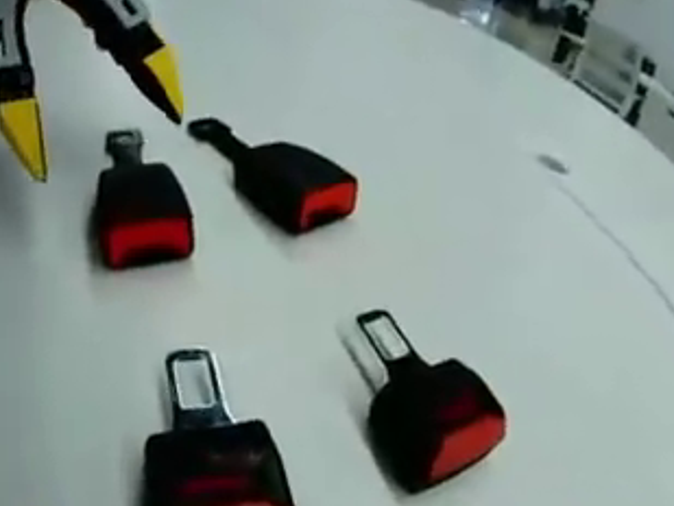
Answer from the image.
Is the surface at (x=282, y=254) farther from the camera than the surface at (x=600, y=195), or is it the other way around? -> The surface at (x=600, y=195)
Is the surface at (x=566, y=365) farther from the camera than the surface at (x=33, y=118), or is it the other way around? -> The surface at (x=566, y=365)
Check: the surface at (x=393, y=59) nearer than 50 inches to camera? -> Yes
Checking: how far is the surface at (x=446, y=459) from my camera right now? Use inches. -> Approximately 6.8 inches
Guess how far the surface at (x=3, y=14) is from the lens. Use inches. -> Approximately 7.4 inches
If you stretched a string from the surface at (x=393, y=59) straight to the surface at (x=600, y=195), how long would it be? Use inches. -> Approximately 13.6 inches
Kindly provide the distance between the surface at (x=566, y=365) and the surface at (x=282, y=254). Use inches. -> Approximately 7.6 inches
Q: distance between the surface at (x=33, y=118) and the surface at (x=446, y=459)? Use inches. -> Approximately 10.4 inches
